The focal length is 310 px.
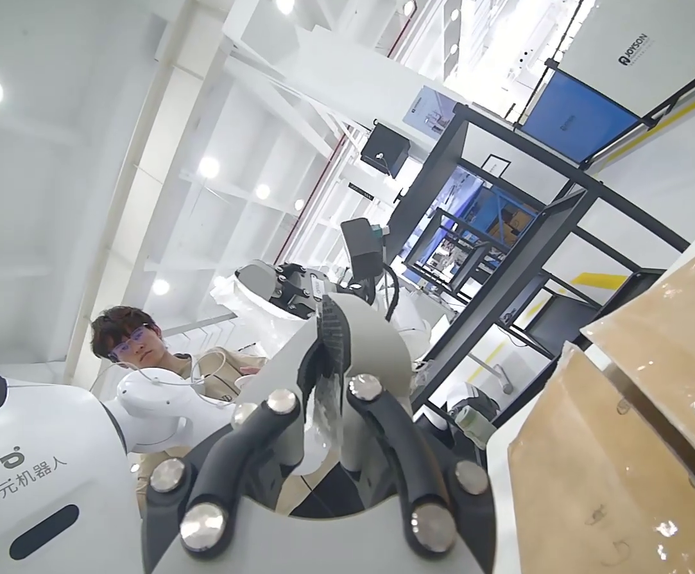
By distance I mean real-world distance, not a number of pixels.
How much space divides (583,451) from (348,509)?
77.0 cm

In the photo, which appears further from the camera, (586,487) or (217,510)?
(586,487)

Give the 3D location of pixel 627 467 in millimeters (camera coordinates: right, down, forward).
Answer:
(141, 91, 147)

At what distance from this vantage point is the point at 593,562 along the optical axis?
0.439ft

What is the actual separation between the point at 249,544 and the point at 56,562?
1.358 feet

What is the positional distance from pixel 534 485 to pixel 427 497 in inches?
8.45

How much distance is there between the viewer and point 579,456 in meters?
0.19

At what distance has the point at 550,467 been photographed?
0.681ft

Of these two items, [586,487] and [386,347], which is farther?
[586,487]

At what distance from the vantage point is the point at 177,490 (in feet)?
0.21

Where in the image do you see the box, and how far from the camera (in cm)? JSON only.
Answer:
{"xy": [605, 476], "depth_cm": 15.8}

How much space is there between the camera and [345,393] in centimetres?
8.9

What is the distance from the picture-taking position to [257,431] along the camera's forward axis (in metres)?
0.08

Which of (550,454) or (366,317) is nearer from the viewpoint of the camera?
(366,317)

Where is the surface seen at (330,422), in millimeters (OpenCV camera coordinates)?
(-7, 50, 111)

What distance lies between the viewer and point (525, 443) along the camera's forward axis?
255 millimetres

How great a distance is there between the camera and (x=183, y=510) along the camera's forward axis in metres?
0.06

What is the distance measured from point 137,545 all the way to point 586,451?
1.600 feet
